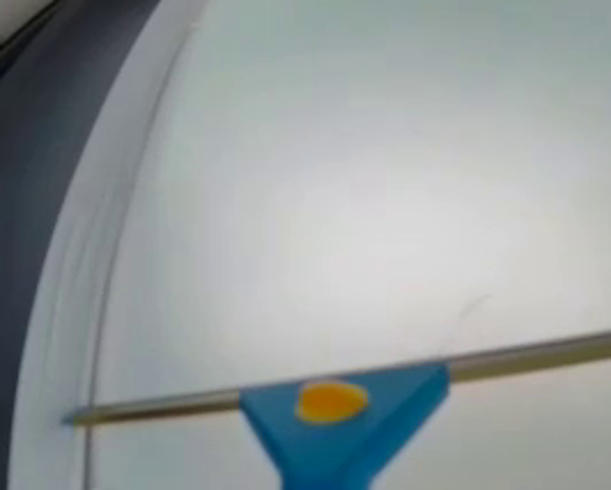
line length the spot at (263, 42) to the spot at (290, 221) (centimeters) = 24.2
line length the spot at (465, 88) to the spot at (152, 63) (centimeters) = 31.2
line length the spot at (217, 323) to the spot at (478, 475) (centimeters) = 15.8
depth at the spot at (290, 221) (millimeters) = 215
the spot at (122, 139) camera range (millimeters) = 301
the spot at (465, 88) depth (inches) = 9.3
